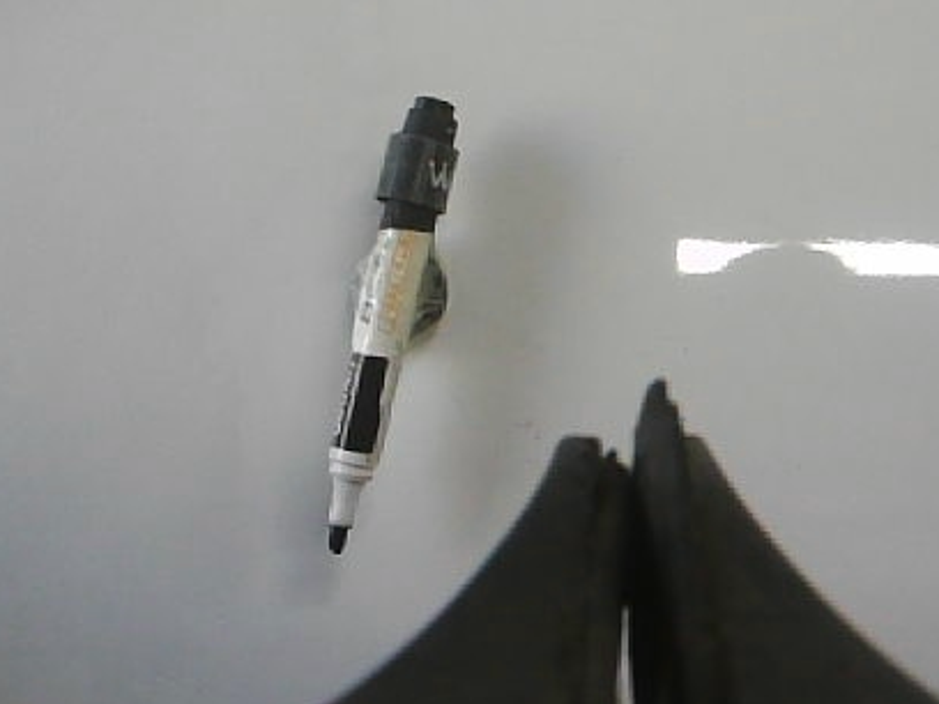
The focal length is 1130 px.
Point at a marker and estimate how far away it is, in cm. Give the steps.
Pixel: (417, 171)
Endpoints: (340, 552), (433, 96)
Span in pixels = √((433 - 340)² + (552 - 96)²) = 465 px
Physical span ≈ 14.1 cm
Depth = focal length × physical span / span in pixels = 1130 × 14.1 / 465 = 34.3 cm
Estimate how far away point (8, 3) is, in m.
0.368
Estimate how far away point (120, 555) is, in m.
0.352
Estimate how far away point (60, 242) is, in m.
0.361
